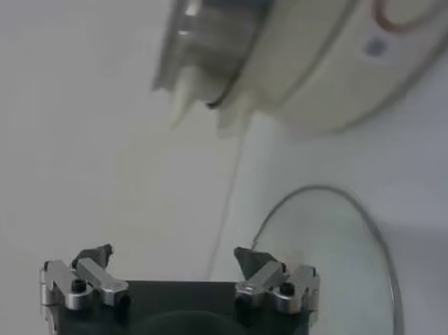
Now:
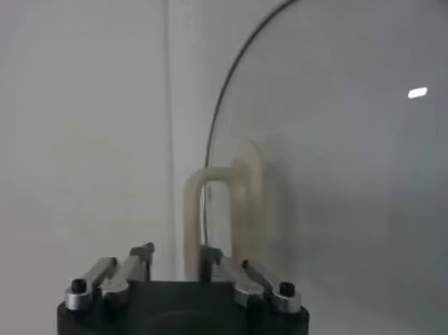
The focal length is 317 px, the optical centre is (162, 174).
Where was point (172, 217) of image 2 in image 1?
[213, 262]
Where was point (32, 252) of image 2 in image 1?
[110, 259]
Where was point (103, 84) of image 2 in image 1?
[190, 156]
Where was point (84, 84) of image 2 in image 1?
[177, 153]
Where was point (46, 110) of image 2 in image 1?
[147, 164]
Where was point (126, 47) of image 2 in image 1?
[213, 134]
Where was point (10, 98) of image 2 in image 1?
[126, 150]
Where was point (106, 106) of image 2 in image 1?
[188, 171]
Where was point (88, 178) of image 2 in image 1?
[163, 218]
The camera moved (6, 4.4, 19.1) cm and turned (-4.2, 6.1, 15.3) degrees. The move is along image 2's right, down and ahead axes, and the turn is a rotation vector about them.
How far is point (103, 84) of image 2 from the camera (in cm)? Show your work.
Same point in image 1: (190, 156)
Lens distortion: small
Without the rotation = (190, 156) rotated by (4.2, -6.1, -15.3) degrees = (148, 131)
Disparity in y = 131 - 84 = 47 px
Pixels from centre = 131 - 174 = -43 px
Depth = (focal length * move down - pixels from centre * move ahead) / disparity = (317 * 4.4 - (-43) * 19.1) / 47 = (1394.8 - (-821.3)) / 47 = 2216.1 / 47 = 47.2 cm
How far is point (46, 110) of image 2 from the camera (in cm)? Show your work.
Same point in image 1: (147, 164)
Lens distortion: small
Without the rotation = (147, 164) rotated by (4.2, -6.1, -15.3) degrees = (108, 150)
Disparity in x = 108 - 46 = 62 px
Pixels from centre = 108 - 162 = -54 px
Depth = (focal length * move right - pixels from centre * move ahead) / disparity = (317 * 6 - (-54) * 19.1) / 62 = (1902 - (-1031.4)) / 62 = 2933.4 / 62 = 47.3 cm
